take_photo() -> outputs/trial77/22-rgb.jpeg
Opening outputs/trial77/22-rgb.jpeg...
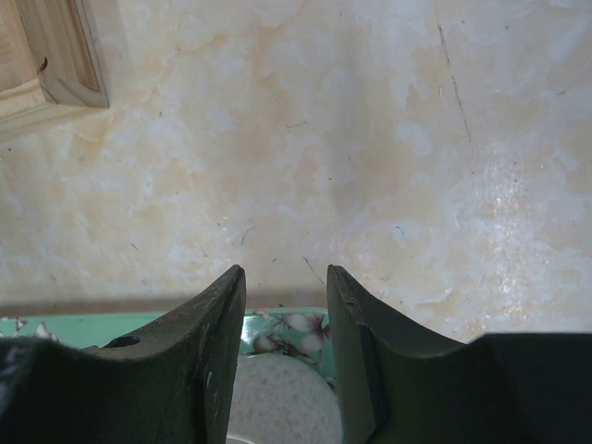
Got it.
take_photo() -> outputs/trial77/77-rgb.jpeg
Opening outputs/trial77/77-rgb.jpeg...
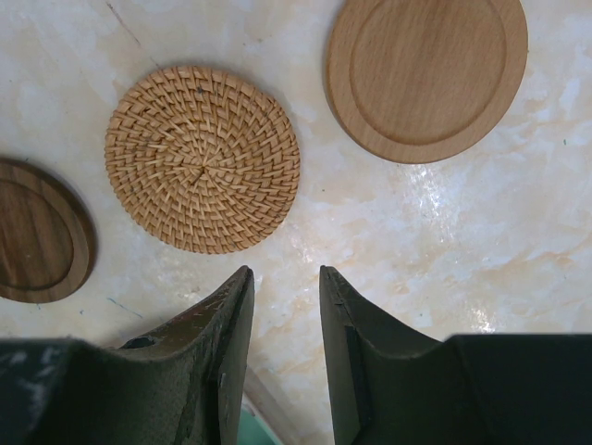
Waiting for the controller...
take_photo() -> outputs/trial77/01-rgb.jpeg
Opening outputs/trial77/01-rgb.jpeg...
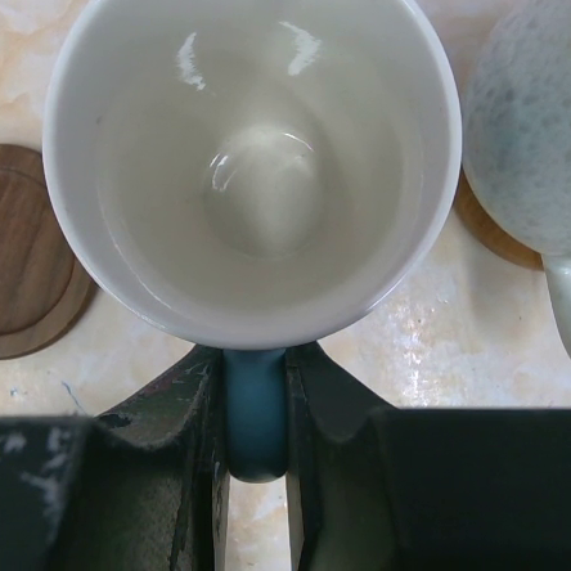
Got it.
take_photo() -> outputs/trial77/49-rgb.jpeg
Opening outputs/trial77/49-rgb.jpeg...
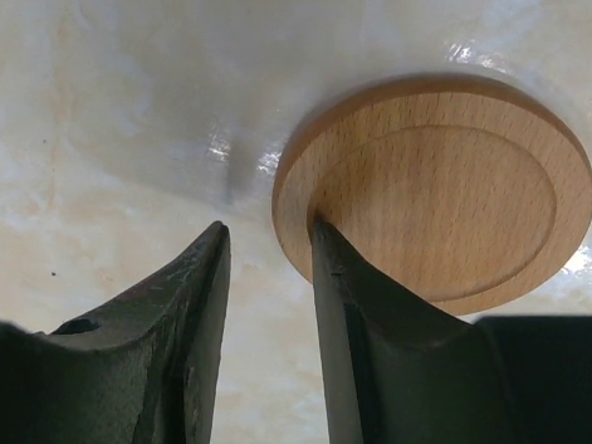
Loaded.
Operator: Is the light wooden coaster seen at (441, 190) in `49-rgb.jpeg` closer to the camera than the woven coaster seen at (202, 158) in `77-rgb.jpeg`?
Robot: Yes
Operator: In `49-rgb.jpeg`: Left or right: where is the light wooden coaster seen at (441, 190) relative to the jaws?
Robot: Right
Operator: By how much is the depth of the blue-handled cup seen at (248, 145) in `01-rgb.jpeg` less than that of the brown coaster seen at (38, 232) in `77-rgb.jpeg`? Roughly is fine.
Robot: 2 inches
